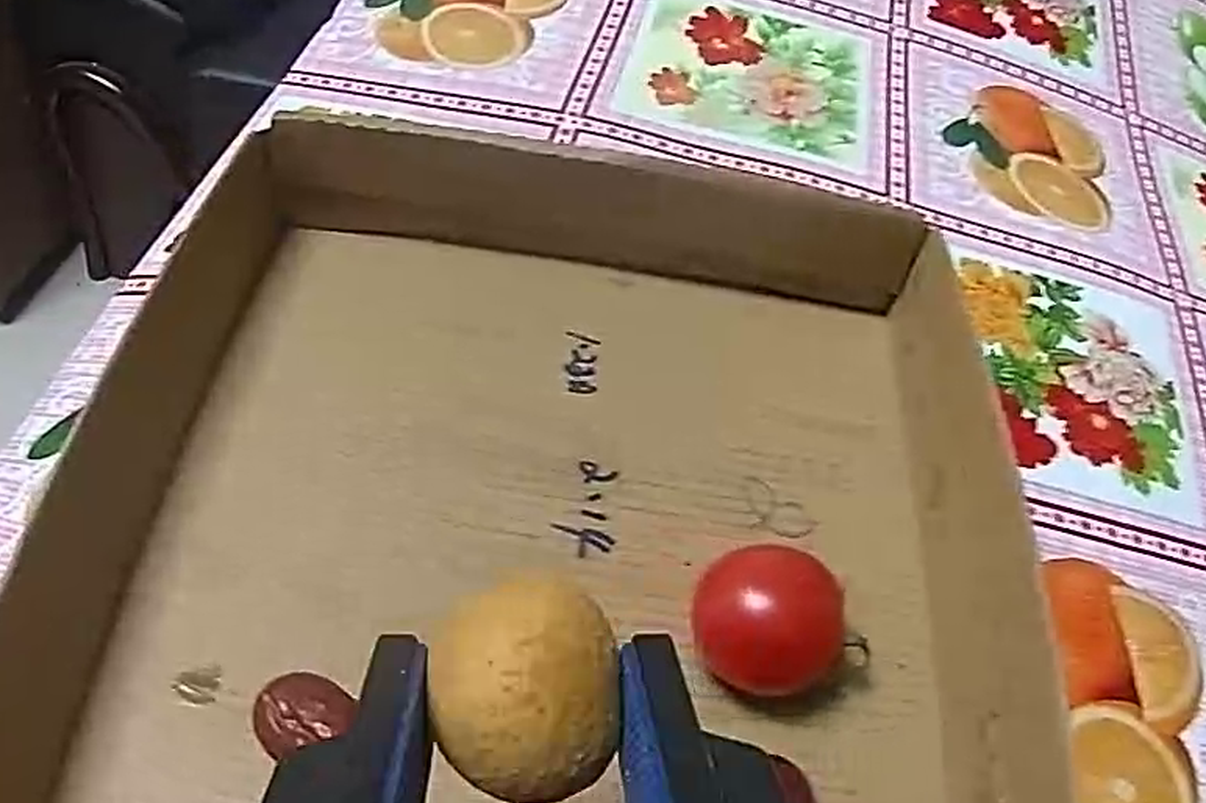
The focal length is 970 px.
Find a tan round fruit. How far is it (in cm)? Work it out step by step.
Pixel: (524, 710)
Opposite edges: (429, 692), (618, 687)
Span in pixels = sqrt((618 - 429)^2 + (692 - 687)^2) = 189 px
Actual span ≈ 2.3 cm
Distance from the camera = focal length * actual span / span in pixels = 970 * 2.3 / 189 = 11.8 cm
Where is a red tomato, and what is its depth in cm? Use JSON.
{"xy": [769, 620], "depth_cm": 18.5}
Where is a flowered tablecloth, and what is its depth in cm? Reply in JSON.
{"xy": [1086, 128], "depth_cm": 36.6}
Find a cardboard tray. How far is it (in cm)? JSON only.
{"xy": [586, 206], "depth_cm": 27.7}
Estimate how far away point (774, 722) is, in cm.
19.7
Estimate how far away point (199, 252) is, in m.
0.242
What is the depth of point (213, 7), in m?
1.066
